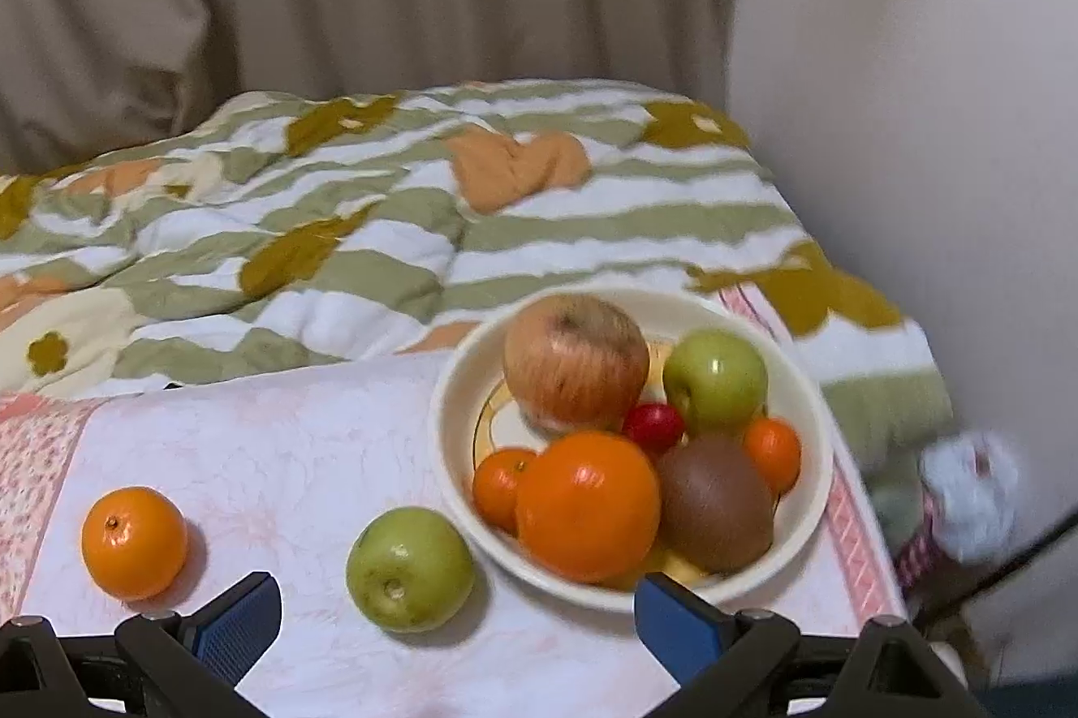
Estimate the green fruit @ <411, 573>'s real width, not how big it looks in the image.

Probably around 5.2 cm.

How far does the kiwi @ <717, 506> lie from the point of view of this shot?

Roughly 23.7 cm.

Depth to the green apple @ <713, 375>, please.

It's roughly 27.3 cm from the lens.

